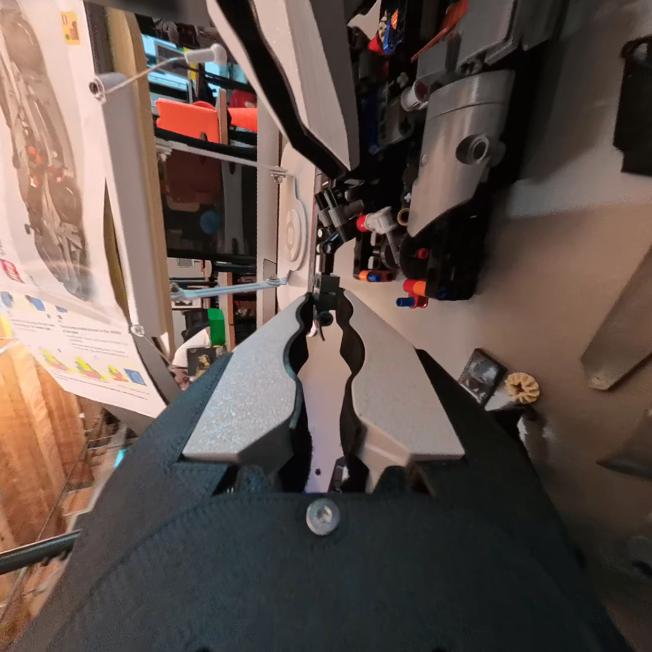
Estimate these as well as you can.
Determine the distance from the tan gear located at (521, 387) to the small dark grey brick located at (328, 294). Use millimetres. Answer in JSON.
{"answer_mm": 92}
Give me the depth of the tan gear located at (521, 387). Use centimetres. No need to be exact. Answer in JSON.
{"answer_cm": 11}
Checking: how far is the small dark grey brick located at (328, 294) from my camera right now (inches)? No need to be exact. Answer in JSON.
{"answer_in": 5}
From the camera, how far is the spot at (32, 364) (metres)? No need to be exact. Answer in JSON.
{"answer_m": 4.35}
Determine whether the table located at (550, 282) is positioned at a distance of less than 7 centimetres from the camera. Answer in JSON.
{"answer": false}
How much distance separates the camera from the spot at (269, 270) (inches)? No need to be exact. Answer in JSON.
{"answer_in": 20}
